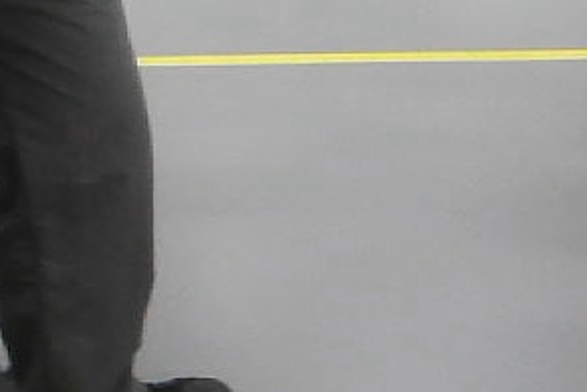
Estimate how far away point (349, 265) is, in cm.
165.1
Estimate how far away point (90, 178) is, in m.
0.99
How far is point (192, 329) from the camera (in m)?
1.50
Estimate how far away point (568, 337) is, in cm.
148.1
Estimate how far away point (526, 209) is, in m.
1.77
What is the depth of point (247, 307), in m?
1.54
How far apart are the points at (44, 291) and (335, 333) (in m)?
0.53
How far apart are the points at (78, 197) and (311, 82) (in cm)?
129.5
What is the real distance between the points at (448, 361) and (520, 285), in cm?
20.2
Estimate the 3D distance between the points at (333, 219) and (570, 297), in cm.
45.2
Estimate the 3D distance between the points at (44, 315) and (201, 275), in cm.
55.8
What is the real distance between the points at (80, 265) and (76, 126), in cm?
16.2
